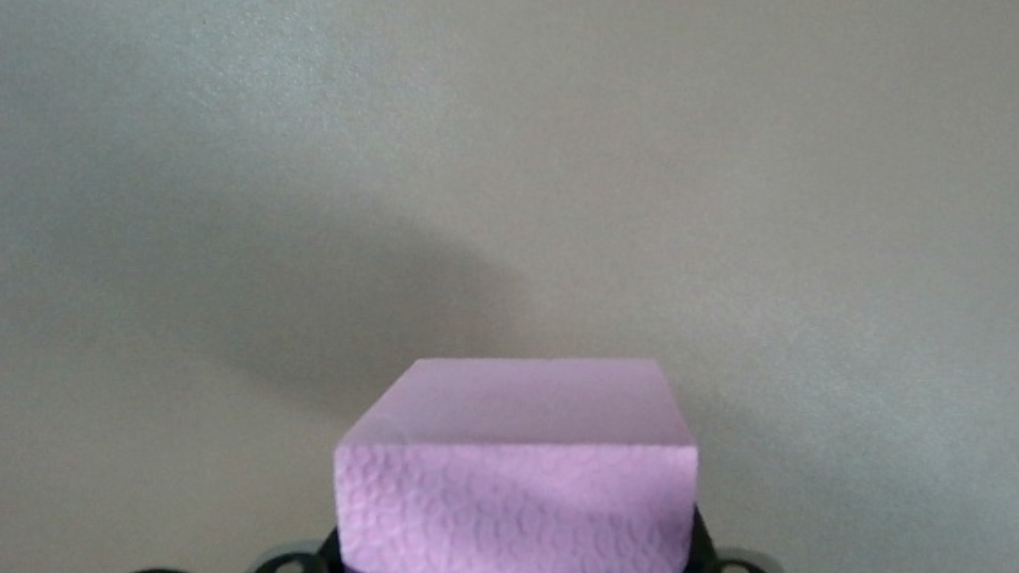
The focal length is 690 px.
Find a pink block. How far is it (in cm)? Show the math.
Pixel: (515, 492)
Edges: (340, 523), (691, 521)
Size in pixels = sqrt((691 - 340)^2 + (523 - 521)^2) = 351 px
Physical size ≈ 6.0 cm
Depth = focal length * physical size / size in pixels = 690 * 6.0 / 351 = 11.8 cm
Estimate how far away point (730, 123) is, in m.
0.26
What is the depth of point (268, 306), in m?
0.26
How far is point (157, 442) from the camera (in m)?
0.26
